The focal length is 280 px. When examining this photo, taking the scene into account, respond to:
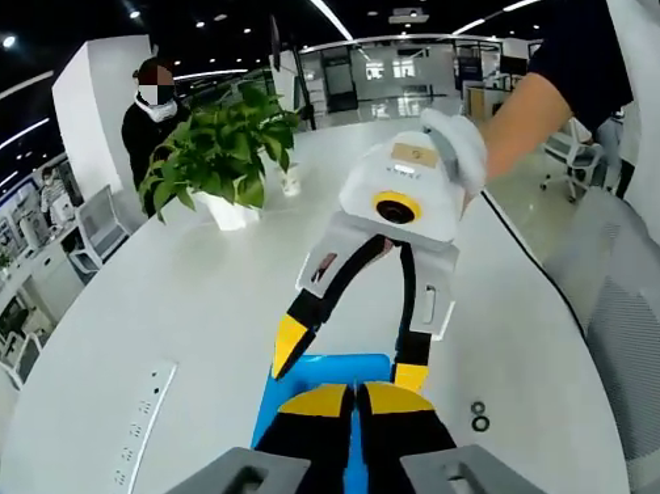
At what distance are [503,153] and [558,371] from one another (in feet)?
0.840

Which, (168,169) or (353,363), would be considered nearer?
(353,363)

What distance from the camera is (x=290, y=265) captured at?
1.631 ft

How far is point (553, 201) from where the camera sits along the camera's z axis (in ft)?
6.530

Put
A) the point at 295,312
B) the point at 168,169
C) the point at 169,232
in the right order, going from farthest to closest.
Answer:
1. the point at 169,232
2. the point at 168,169
3. the point at 295,312

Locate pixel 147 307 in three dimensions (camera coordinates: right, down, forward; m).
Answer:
(-0.384, 0.119, 0.479)

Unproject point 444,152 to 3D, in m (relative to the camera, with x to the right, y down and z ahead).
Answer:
(0.064, -0.055, 0.142)

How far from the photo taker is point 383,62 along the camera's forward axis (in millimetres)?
5006

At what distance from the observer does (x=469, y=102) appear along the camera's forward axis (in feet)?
14.677

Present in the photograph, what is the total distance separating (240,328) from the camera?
0.390 metres

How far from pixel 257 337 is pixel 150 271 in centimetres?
42.8

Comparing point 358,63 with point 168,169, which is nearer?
point 168,169

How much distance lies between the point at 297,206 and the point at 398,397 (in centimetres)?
65.0

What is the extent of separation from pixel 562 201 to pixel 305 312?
2889 millimetres

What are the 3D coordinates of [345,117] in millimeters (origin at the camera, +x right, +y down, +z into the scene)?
(291, -2760, 5437)

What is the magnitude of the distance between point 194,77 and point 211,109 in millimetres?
5119

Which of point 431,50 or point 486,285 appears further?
point 431,50

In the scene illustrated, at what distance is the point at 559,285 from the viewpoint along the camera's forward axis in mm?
321

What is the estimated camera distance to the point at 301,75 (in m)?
1.677

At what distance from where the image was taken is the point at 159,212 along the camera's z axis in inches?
19.27

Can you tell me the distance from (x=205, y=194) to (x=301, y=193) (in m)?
0.275

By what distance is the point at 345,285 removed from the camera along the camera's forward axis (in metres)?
0.198

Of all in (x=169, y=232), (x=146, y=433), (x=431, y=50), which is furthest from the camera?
(x=431, y=50)
